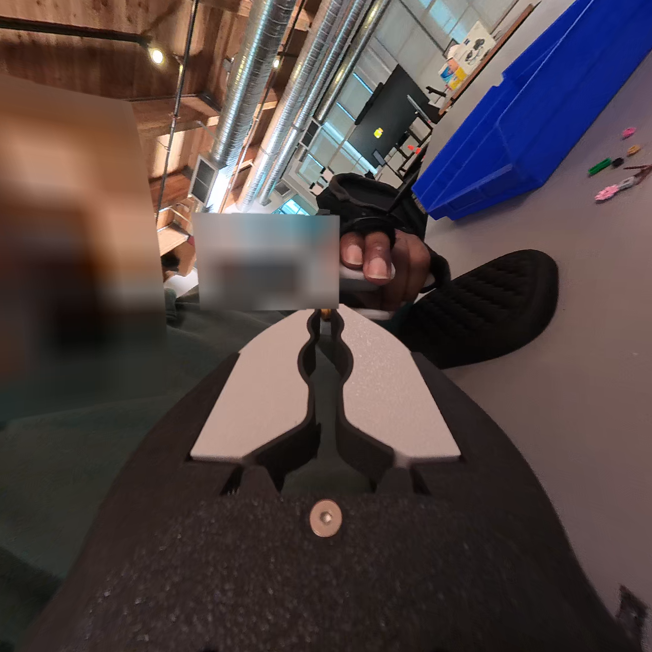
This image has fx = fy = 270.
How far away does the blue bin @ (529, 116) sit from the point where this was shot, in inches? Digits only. 12.6
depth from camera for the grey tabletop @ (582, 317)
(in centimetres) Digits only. 19.2
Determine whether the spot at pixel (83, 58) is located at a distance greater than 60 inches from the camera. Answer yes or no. Yes.
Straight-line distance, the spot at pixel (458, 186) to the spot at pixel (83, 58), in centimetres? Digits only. 369.0
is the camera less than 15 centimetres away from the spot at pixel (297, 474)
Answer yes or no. No.
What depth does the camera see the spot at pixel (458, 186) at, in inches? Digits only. 20.4
